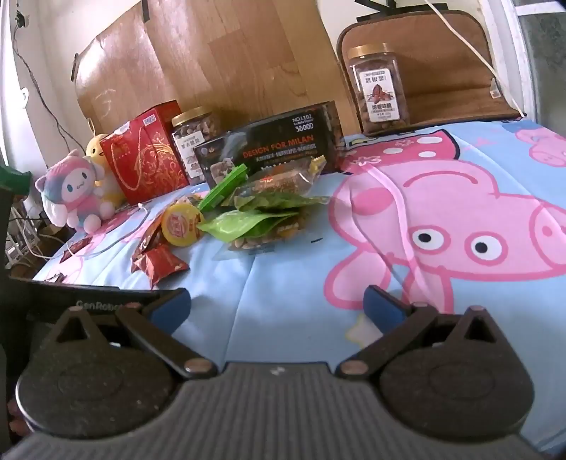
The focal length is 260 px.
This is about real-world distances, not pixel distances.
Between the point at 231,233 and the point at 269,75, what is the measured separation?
0.451 m

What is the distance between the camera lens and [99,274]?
0.292 metres

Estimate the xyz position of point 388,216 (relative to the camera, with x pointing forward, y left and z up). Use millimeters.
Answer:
(198, -89, 9)

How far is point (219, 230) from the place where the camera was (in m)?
0.229

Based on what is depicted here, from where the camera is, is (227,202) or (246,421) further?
(227,202)

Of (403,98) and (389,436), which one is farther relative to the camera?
(403,98)

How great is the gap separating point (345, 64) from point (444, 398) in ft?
1.879

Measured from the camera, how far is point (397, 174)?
0.252 metres

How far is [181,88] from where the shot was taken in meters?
0.555

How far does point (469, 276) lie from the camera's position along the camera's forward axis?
0.124 m

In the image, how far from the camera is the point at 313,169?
0.277 metres

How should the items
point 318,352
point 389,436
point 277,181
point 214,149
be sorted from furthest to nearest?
point 214,149, point 277,181, point 318,352, point 389,436

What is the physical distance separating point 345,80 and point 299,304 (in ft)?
1.658

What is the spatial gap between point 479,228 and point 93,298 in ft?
0.874

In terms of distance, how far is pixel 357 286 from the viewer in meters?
0.153

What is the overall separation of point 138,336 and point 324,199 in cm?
21.1

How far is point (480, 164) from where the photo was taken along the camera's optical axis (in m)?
0.211

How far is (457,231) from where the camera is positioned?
0.508 feet

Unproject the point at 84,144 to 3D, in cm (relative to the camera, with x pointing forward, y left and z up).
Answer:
(68.5, 65.3, 28.2)

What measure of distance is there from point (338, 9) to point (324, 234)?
0.507m

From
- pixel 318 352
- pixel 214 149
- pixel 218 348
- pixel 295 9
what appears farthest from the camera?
pixel 295 9

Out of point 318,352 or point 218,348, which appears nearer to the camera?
point 318,352

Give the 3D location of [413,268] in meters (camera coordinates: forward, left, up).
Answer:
(0.147, -0.084, -0.025)
